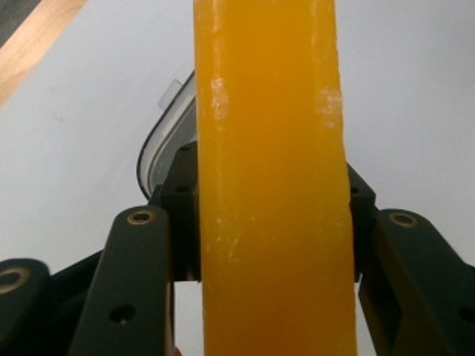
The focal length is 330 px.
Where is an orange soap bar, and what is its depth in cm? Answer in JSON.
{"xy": [274, 217], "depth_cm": 7.4}
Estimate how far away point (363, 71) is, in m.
0.266
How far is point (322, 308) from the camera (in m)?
0.072
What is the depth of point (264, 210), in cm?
7.4
